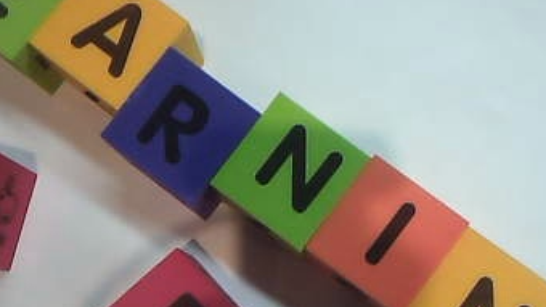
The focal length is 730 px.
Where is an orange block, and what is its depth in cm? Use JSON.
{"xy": [386, 237], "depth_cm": 30.8}
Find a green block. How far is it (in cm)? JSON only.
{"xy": [293, 167], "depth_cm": 31.1}
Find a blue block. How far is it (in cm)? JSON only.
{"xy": [182, 124], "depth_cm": 31.3}
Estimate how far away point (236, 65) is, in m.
0.366
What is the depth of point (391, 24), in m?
0.366
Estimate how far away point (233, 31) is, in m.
0.367
